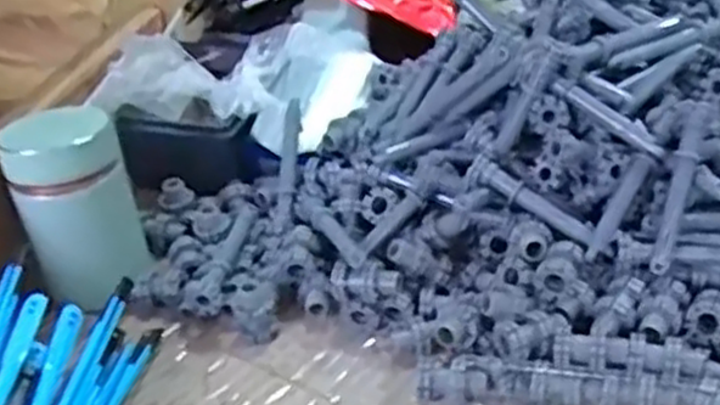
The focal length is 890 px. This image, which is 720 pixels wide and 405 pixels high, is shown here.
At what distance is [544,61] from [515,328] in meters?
0.15

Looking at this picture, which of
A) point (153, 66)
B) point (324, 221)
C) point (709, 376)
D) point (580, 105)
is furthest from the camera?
point (153, 66)

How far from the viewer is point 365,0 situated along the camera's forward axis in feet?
2.46

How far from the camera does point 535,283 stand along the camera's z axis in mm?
479

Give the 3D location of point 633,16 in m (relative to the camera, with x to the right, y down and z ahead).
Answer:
(0.171, -0.117, 0.549)

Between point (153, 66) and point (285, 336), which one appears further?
point (153, 66)

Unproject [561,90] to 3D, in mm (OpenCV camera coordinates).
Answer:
(115, -64, 501)

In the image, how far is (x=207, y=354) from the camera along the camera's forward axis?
531mm

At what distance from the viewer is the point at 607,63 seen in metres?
0.52

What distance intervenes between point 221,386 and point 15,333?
111 millimetres

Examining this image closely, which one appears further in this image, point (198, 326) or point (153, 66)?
point (153, 66)

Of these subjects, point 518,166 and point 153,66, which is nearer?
point 518,166

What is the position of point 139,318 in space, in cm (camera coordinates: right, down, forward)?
(-13.5, 7.1, 55.5)

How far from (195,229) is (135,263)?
44mm

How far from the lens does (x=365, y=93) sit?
0.64m

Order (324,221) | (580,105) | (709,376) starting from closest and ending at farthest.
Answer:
(709,376) → (580,105) → (324,221)

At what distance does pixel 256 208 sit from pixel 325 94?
9.9 centimetres

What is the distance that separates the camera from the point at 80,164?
0.53m

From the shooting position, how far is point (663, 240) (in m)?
0.47

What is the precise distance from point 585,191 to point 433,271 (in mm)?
102

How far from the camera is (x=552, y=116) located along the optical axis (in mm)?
500

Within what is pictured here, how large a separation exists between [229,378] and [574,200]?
226 mm

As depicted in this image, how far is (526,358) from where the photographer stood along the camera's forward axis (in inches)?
17.93
